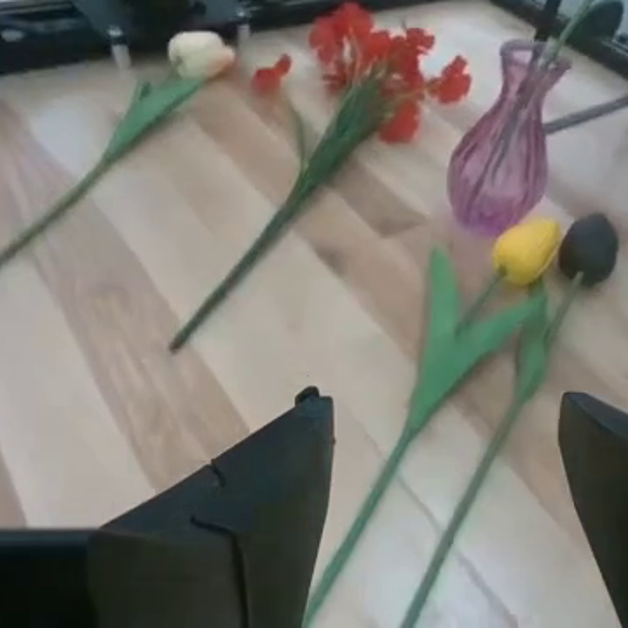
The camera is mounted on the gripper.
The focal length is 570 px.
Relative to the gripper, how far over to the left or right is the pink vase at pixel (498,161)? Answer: Should be 2.1in to the right.
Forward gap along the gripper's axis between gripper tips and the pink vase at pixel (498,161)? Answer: Approximately 10.4in.
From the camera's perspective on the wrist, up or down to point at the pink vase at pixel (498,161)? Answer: Should be up.
